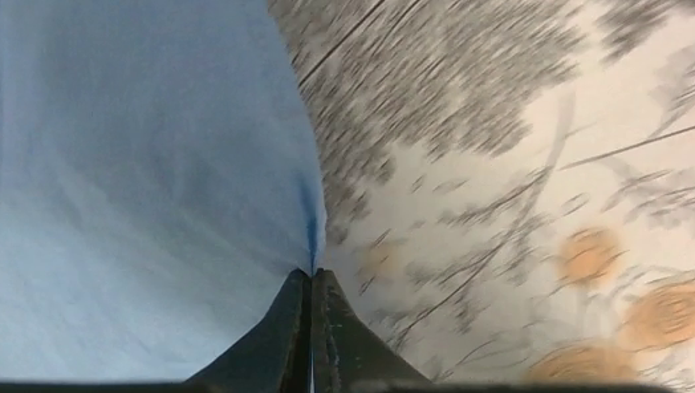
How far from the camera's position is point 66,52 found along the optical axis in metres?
0.16

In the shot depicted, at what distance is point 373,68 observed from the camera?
16.2cm

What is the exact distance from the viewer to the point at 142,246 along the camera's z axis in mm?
189

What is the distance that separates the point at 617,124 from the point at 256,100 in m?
0.10

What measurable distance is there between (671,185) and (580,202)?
0.03m

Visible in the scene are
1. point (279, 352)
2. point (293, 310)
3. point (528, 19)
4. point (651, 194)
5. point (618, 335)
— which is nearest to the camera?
point (279, 352)

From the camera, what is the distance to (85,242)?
189 mm

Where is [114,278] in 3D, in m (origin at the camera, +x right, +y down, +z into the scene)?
(-0.082, 0.029, 0.196)

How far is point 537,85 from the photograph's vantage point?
0.537ft

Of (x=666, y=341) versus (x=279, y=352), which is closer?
(x=279, y=352)

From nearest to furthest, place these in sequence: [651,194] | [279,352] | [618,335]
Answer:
[279,352] → [651,194] → [618,335]

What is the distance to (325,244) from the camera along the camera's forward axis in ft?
0.62

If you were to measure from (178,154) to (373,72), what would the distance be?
0.208 feet

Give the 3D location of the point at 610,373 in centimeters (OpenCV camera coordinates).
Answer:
(9.5, 6.4, 20.9)

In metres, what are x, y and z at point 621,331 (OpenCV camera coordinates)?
(0.094, 0.047, 0.201)

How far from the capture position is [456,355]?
0.681ft

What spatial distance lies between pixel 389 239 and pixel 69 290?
11.5cm

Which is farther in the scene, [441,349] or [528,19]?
[441,349]

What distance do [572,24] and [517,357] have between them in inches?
4.54

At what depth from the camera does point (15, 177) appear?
0.588ft

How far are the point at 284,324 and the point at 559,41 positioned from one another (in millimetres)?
109

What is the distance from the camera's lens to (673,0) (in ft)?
0.50

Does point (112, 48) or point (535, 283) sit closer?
point (112, 48)
